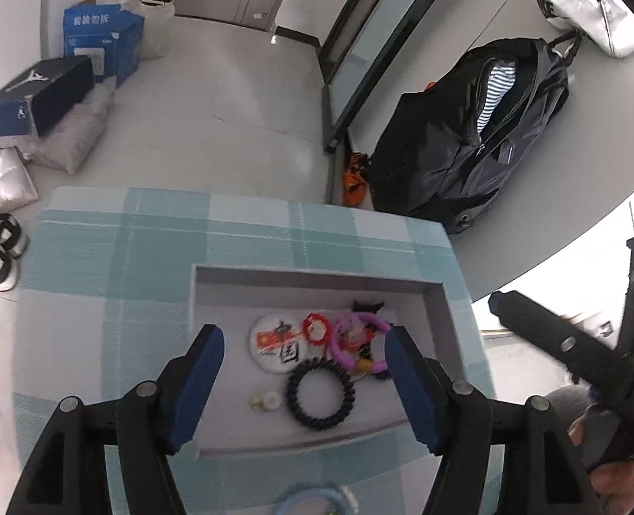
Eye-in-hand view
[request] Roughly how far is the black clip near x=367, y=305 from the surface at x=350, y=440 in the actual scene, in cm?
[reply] approx 11.4 cm
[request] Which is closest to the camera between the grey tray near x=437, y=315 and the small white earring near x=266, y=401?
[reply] Going with the small white earring.
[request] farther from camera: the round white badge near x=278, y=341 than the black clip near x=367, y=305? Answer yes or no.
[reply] no
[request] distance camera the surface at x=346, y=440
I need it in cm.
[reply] 12.5 cm from the camera.
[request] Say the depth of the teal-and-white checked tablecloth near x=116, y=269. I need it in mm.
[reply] 170 mm.
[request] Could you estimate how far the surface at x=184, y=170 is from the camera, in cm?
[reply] I'd say 76.3 cm.
